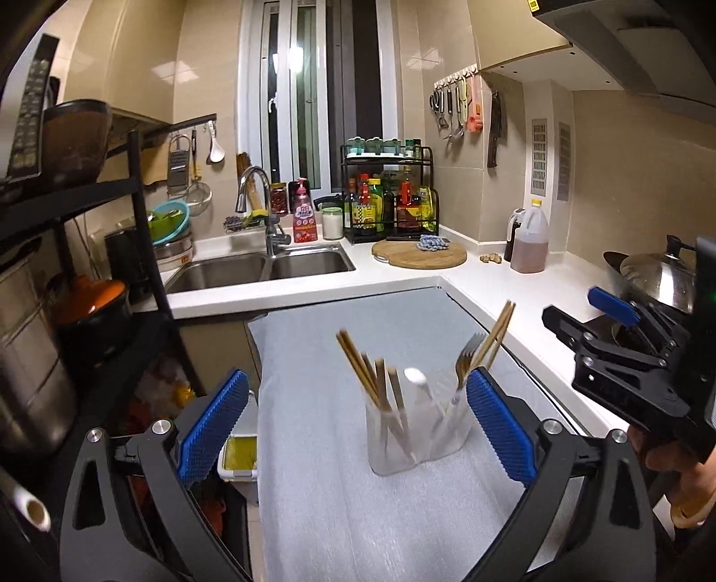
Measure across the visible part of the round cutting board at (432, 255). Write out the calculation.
Physical span ~ 33.7 cm
Opposite edges: (372, 254), (466, 256)
Span in the image = sqrt((466 - 372)**2 + (256 - 254)**2) = 94 px
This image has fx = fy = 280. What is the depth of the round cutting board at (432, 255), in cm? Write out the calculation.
Depth = focal length * physical span / span in the image = 280 * 33.7 / 94 = 100.4 cm
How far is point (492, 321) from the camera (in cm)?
56.9
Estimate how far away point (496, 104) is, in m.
0.702
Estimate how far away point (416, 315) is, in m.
0.680
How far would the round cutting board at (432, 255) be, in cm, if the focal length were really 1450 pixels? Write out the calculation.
Depth = focal length * physical span / span in the image = 1450 * 33.7 / 94 = 519.8 cm
